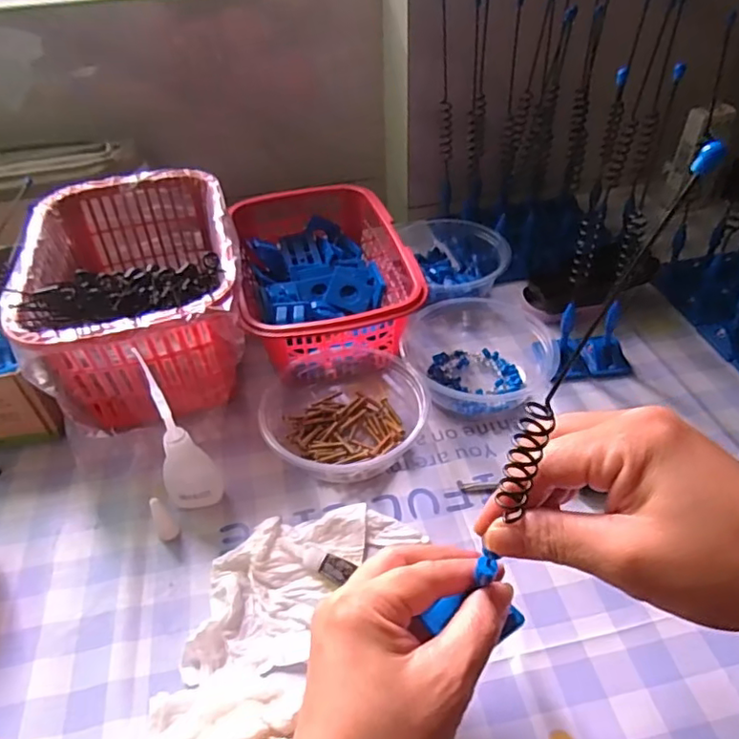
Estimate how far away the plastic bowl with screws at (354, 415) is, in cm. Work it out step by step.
Opposite edges: (258, 415), (428, 415)
Real size ≈ 12.6 cm
Size in the image = 428 − 258 = 170 px
Focal length ≈ 580 px
Distance = focal length × real size ÷ size in the image = 580 × 12.6 ÷ 170 = 43.0 cm
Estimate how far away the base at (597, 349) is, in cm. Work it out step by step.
Opposite edges: (572, 302), (572, 381)
Real size ≈ 6.3 cm
Size in the image = 381 − 302 = 79 px
Distance = focal length × real size ÷ size in the image = 580 × 6.3 ÷ 79 = 46.3 cm
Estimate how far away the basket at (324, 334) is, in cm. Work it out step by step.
Opposite edges: (239, 308), (425, 278)
Real size ≈ 16.9 cm
Size in the image = √((425 − 239)² + (308 − 278)²) = 188 px
Distance = focal length × real size ÷ size in the image = 580 × 16.9 ÷ 188 = 52.1 cm
